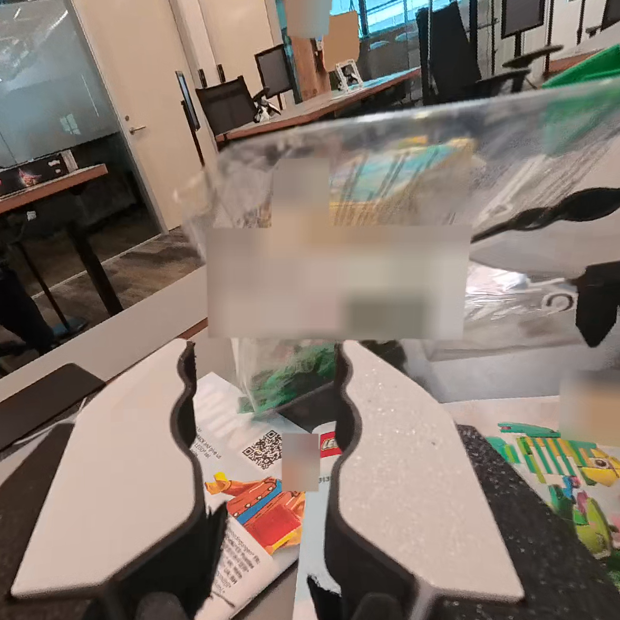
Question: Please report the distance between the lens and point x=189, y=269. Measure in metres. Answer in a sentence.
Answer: In this image, the depth of point x=189, y=269 is roughly 3.09 m.

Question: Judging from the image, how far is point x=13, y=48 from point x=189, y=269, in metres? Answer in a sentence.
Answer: A string stretched from point x=13, y=48 to point x=189, y=269 would measure 2.05 m.

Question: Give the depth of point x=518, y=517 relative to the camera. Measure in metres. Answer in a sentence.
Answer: Point x=518, y=517 has a depth from the camera of 0.07 m.

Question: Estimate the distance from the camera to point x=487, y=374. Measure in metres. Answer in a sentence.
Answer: The image puts point x=487, y=374 at a depth of 0.30 m.

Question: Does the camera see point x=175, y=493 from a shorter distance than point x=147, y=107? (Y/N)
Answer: Y

